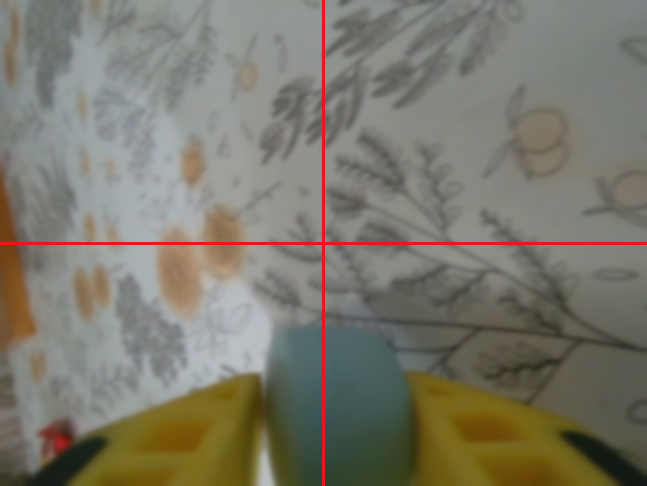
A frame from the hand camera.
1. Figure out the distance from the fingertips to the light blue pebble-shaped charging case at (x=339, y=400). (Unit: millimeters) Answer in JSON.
{"value_mm": 18}
